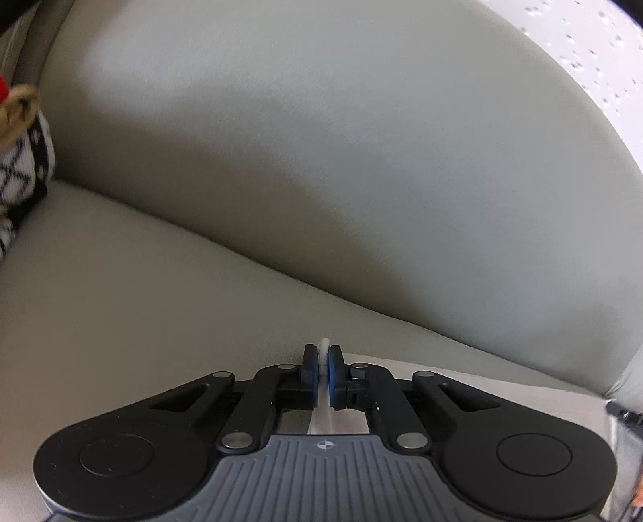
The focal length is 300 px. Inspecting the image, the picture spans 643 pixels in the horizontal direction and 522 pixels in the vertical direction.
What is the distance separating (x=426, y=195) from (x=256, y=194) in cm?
11.7

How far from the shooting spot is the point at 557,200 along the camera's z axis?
180 mm

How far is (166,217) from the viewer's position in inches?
7.96

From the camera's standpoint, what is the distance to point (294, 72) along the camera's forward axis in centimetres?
15.7

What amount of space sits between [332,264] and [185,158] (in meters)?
0.14

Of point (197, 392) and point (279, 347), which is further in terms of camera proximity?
point (279, 347)

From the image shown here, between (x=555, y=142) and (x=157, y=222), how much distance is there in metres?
0.31

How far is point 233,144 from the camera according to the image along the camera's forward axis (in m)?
0.18

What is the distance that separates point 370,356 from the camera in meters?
0.17

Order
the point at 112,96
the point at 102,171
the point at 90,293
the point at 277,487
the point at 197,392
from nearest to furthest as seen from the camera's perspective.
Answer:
the point at 277,487, the point at 197,392, the point at 90,293, the point at 112,96, the point at 102,171

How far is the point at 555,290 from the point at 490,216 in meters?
0.11

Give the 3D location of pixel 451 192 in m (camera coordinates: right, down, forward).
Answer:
(0.087, -0.061, 0.187)

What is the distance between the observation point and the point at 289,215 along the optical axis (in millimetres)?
202

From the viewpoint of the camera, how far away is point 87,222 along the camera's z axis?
15.7cm

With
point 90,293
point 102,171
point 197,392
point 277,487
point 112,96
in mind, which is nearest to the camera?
point 277,487

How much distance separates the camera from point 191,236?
194 mm

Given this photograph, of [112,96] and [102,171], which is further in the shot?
[102,171]

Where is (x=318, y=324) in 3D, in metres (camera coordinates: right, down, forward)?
(-0.005, 0.026, 0.179)

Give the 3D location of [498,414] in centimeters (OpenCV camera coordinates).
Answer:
(4.5, 3.5, 6.3)

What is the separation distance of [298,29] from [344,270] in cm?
17.8

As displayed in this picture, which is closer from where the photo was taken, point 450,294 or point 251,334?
point 251,334

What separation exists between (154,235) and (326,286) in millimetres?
132

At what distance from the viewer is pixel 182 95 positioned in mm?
162
